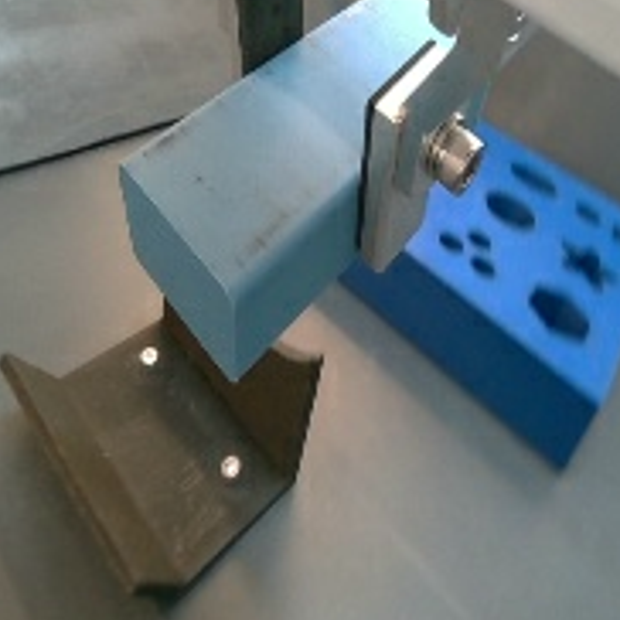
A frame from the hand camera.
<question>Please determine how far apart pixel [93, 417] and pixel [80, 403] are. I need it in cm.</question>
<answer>1.1 cm.</answer>
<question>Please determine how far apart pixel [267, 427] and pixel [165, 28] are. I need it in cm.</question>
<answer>35.5 cm.</answer>
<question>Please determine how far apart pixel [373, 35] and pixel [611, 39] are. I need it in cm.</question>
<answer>9.2 cm.</answer>
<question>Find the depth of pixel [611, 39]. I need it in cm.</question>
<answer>6.5 cm.</answer>
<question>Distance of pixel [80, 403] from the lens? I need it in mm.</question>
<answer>293 mm.</answer>
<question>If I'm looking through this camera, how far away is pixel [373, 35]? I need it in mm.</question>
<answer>149 mm.</answer>
